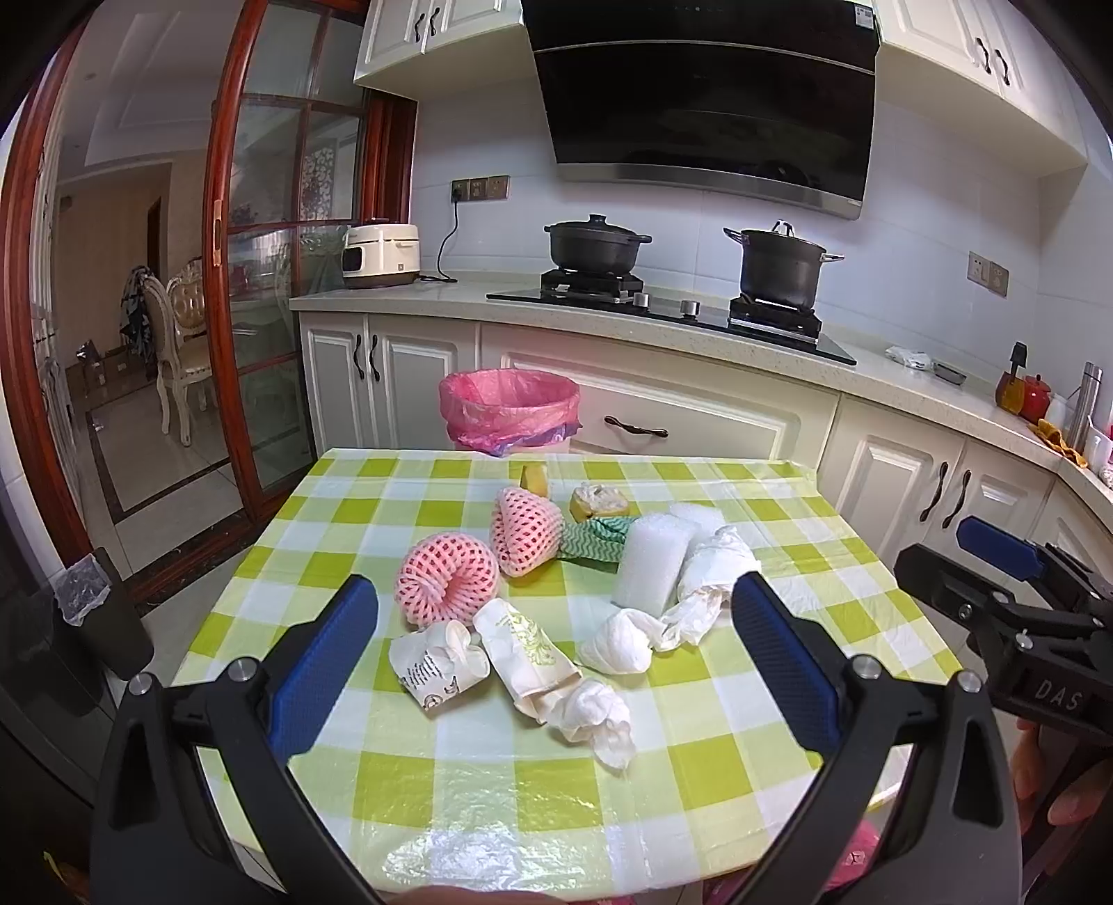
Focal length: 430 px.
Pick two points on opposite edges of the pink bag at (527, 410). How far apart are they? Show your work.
True size ≈ 22.9 cm
Edges: (442, 416), (577, 407)
Size in the image = √((577 - 442)² + (416 - 407)²) = 135 px
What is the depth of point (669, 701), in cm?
30.0
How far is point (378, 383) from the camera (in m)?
1.118
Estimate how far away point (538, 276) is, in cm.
138.8
